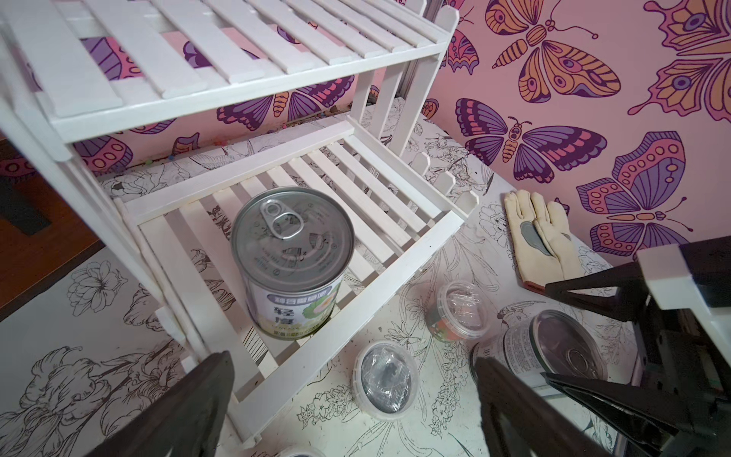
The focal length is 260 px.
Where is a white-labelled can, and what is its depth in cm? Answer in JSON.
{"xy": [293, 256], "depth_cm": 15.2}
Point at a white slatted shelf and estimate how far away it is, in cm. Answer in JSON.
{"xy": [245, 75], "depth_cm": 12.7}
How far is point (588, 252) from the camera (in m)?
0.53
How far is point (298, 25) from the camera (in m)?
0.18
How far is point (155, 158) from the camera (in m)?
0.45
